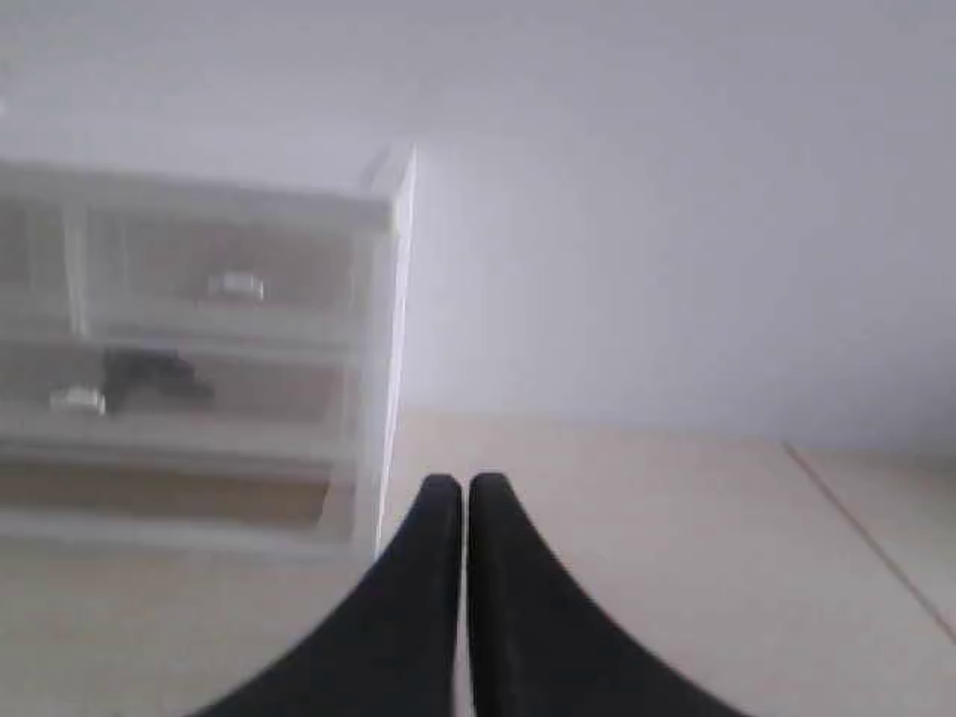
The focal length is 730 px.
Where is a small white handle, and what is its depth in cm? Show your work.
Position in the image: (236, 284)
Endpoints: (208, 282), (264, 288)
Size in pixels = sqrt((264 - 208)^2 + (288 - 282)^2) = 56 px
Physical size: about 3.3 cm
Depth = focal length * physical size / size in pixels = 730 * 3.3 / 56 = 43.0 cm
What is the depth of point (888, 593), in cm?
49.7
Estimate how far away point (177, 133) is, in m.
0.60
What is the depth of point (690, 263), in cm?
65.8
